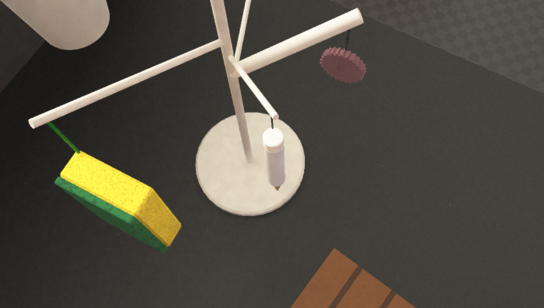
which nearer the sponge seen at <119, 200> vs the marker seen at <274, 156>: The sponge.
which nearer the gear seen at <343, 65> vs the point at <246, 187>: The gear seen at <343, 65>.
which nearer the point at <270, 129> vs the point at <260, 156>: The point at <270, 129>.
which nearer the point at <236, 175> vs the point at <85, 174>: The point at <85, 174>.
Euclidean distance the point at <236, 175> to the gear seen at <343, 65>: 25.4 cm.
